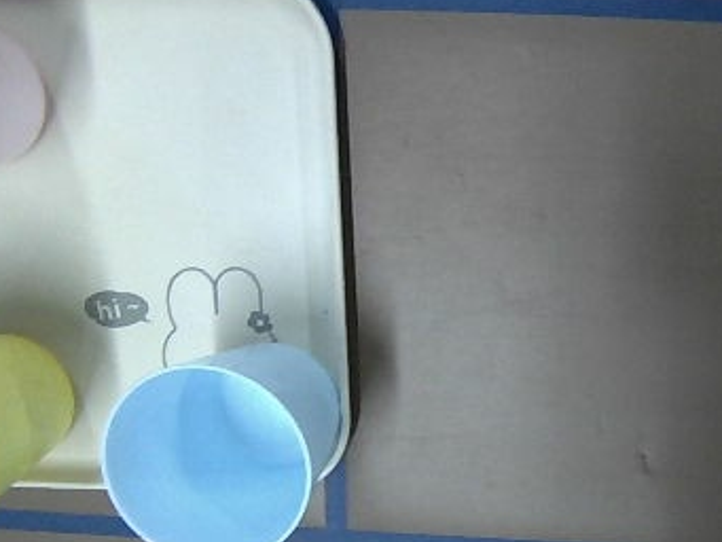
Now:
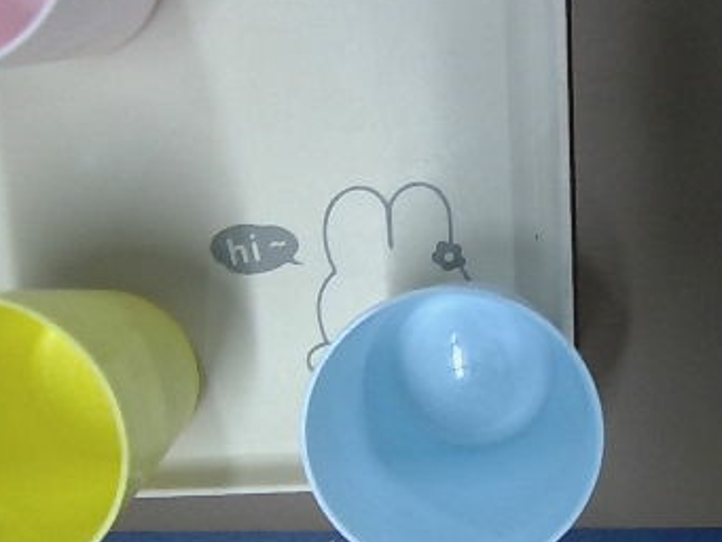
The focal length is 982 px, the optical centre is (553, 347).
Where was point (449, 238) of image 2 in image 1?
[260, 309]
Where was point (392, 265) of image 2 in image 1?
[218, 327]
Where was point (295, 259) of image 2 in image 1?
[146, 318]
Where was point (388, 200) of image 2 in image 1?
[214, 278]
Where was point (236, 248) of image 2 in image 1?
[102, 308]
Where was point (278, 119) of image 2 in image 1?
[133, 214]
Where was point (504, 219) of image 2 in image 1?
[301, 295]
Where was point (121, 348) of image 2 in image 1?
out of view
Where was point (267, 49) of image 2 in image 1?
[125, 163]
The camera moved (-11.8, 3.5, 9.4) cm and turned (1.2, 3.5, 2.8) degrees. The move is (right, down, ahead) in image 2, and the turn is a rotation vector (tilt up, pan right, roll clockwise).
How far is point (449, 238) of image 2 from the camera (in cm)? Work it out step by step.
In image 1: (260, 309)
Lens distortion: small
With the camera's turn undone = (260, 309) rotated by (-1.2, -3.5, -2.8) degrees = (192, 345)
Shift in x = 192 - 449 = -257 px
Pixels from centre = 192 - 553 = -361 px
Depth = (focal length * move right - pixels from centre * move ahead) / shift = (982 * (-11.8) - (-361) * 9.4) / (-257) = (-11587.6 - (-3393.4)) / (-257) = -8194.2 / (-257) = 31.9 cm
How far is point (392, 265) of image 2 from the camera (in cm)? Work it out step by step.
In image 1: (218, 327)
Lens distortion: small
With the camera's turn undone = (218, 327) rotated by (-1.2, -3.5, -2.8) degrees = (149, 366)
Shift in x = 149 - 392 = -243 px
Pixels from centre = 149 - 553 = -404 px
Depth = (focal length * move right - pixels from centre * move ahead) / shift = (982 * (-11.8) - (-404) * 9.4) / (-243) = (-11587.6 - (-3797.6)) / (-243) = -7790 / (-243) = 32.1 cm
